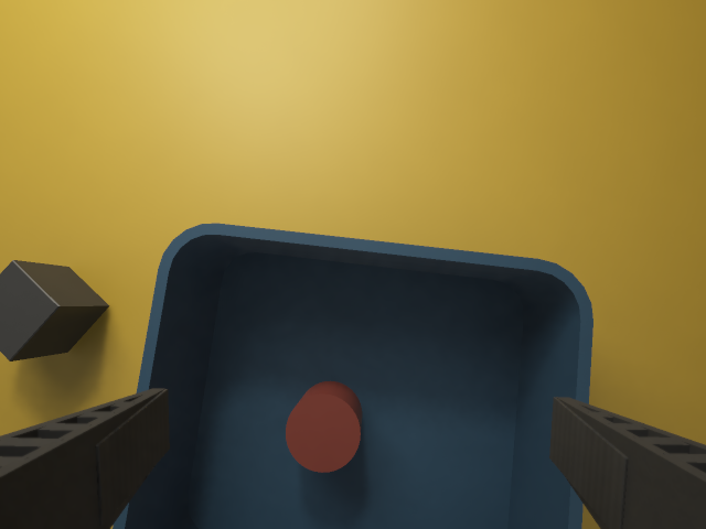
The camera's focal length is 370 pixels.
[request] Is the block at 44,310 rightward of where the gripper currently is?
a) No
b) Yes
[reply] a
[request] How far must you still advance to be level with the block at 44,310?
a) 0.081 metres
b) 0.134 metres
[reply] b
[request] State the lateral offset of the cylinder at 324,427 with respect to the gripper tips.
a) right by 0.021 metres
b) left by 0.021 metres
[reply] b
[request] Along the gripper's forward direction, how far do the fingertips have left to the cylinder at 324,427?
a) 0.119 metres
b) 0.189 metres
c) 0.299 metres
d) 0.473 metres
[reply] a
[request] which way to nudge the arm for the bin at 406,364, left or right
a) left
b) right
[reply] b
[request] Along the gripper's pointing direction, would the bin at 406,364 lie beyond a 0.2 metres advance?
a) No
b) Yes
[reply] a
